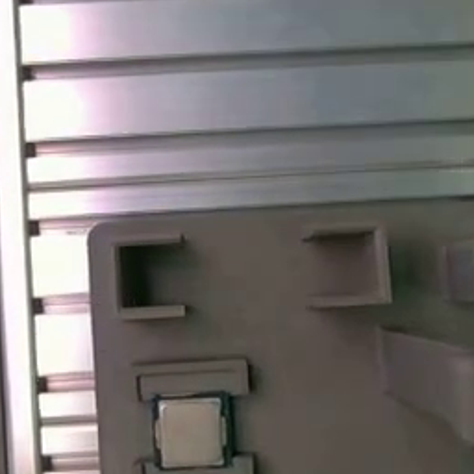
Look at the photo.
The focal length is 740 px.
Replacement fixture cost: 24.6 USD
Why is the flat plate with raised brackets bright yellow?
It isn't bright yellow; it is a dull grey-brown.
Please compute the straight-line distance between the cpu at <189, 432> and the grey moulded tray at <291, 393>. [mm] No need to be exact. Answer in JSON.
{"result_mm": 55}
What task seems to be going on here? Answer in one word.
Assembly
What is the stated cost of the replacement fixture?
The replacement fixture costs 24.6 USD.
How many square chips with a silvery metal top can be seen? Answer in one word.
One
